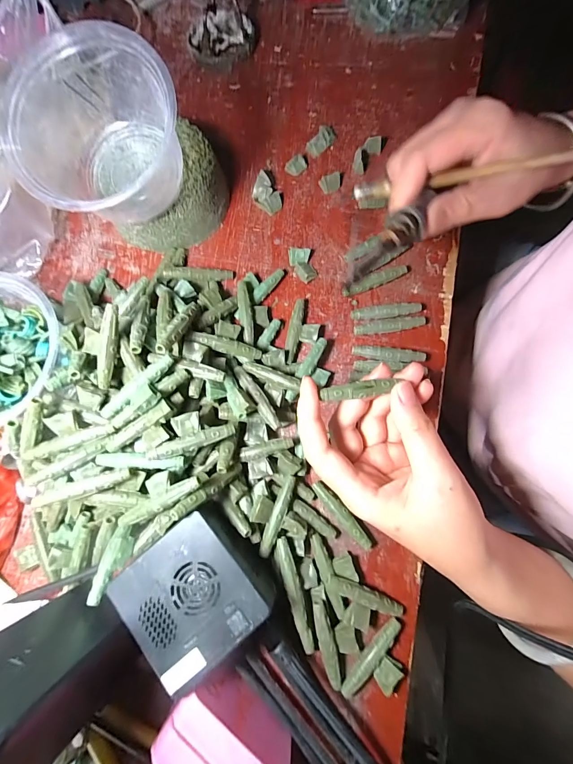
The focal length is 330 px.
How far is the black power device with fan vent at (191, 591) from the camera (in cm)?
20.3
